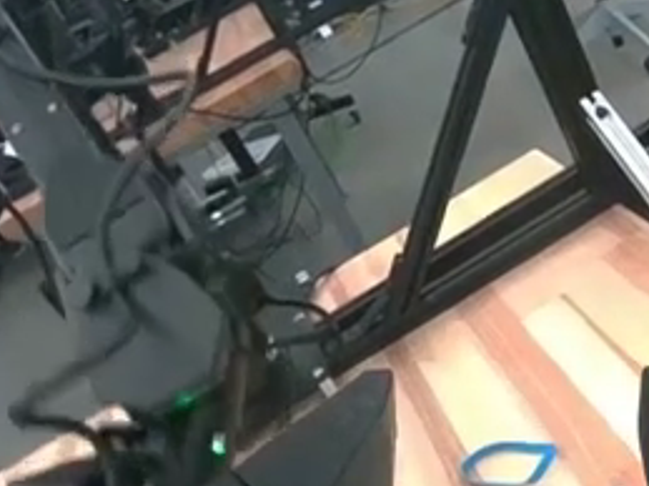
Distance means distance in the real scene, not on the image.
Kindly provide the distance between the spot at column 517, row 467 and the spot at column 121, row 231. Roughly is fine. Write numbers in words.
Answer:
two hundred ninety-four millimetres
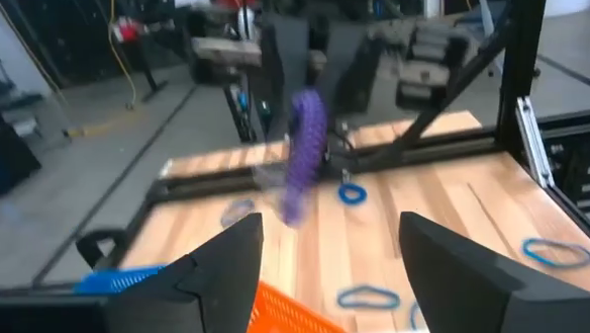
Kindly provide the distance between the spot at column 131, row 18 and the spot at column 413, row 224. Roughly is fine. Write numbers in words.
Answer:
five thousand five hundred eleven millimetres
